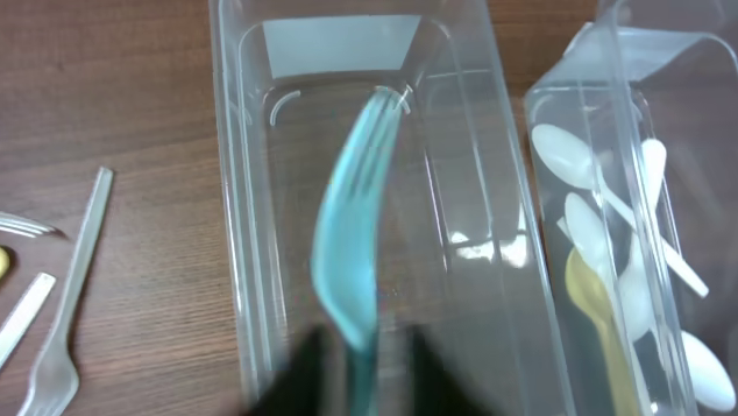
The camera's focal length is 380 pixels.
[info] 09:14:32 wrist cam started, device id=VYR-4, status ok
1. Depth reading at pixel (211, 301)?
23.7 cm
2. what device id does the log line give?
the device id is VYR-4.
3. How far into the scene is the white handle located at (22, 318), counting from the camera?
22.0 cm
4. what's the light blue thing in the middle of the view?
it's a fork.
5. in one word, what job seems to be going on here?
sorting
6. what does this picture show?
a light blue fork is held over an empty clear plastic bin on a wooden table, with a bin of spoons to the right and more utensils to the left.
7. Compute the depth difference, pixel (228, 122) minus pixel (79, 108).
-7.5 cm
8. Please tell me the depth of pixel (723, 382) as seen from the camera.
26.6 cm
